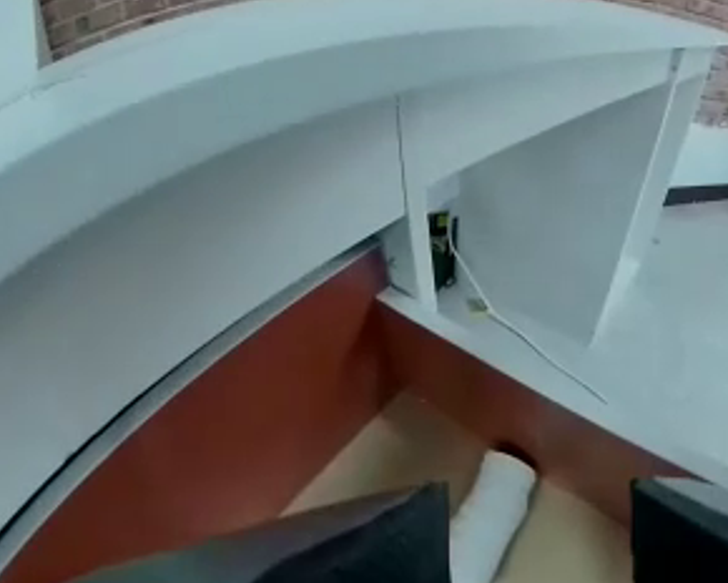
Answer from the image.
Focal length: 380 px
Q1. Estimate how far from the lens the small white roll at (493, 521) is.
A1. approx. 19.2 centimetres

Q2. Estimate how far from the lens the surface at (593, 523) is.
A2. approx. 18.3 centimetres

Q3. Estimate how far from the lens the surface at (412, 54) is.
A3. approx. 7.5 centimetres

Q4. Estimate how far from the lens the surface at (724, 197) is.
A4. approx. 120.5 centimetres

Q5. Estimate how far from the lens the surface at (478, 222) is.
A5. approx. 89.7 centimetres

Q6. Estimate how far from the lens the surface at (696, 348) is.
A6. approx. 73.5 centimetres

